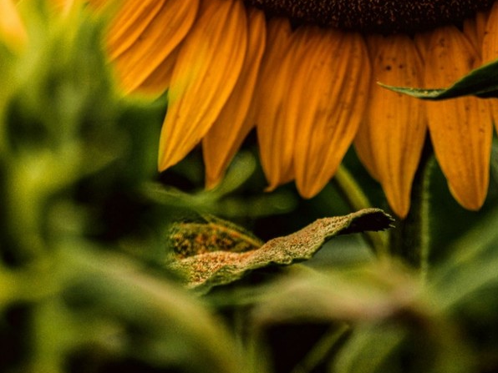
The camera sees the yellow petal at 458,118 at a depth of 65.1 centimeters.
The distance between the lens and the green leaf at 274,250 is 54.9 centimeters.
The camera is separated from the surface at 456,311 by 41.9 centimeters.
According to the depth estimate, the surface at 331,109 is 67.0 centimeters from the camera.
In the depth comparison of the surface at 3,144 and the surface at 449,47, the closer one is the surface at 3,144.
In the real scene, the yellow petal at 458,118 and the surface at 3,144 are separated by 23.9 centimeters, point to point.
